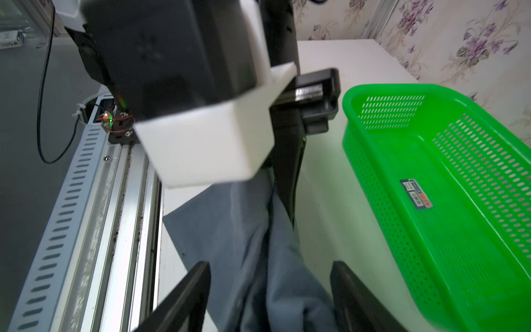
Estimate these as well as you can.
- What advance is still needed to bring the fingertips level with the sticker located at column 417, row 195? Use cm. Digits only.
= 21.6
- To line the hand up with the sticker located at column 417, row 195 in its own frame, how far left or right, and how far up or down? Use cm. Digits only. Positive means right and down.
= [+26.8, +10.7]
